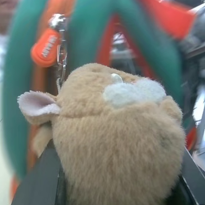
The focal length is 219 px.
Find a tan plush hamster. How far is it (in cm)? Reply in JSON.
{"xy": [118, 156], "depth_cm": 6.2}
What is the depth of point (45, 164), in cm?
6.9
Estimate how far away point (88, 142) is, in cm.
6.5
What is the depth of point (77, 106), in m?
0.071
